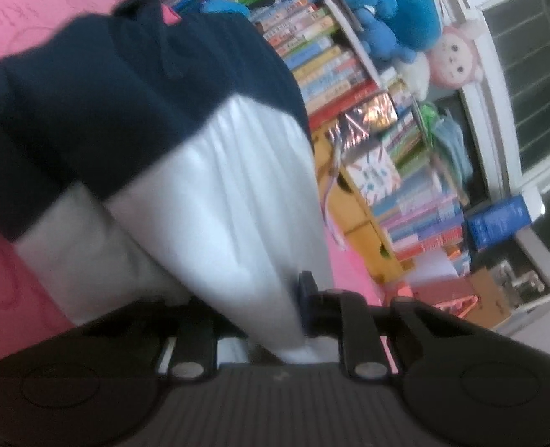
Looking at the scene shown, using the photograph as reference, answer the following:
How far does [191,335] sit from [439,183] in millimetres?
723

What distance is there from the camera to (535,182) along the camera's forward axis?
81.8 centimetres

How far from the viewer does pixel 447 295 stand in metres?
0.653

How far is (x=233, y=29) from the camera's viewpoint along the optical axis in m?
0.191

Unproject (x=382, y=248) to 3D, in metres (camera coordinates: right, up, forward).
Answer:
(0.266, -0.063, 0.740)

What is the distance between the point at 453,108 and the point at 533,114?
0.473 metres

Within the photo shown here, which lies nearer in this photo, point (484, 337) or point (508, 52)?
point (484, 337)

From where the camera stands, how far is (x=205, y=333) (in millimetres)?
76

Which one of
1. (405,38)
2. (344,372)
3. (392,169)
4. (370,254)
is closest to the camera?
(344,372)

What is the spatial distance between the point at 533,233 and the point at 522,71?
0.550 m

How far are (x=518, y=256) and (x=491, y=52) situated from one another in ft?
2.048

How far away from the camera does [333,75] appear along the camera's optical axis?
52.4 centimetres

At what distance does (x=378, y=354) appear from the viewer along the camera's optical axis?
0.212 feet

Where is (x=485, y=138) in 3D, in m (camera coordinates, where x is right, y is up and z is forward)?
(0.640, 0.247, 0.763)

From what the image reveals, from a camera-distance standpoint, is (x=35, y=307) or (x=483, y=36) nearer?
(x=35, y=307)

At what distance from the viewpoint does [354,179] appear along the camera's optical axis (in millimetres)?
627

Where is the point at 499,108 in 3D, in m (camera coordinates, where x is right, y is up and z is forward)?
(0.645, 0.319, 0.679)

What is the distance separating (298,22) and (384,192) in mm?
391

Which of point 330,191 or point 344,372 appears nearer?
point 344,372

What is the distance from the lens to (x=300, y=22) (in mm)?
454

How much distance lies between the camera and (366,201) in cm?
65.6

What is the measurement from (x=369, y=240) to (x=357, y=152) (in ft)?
0.720

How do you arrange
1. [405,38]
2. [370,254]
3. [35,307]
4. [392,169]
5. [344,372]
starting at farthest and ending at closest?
[370,254], [392,169], [405,38], [35,307], [344,372]
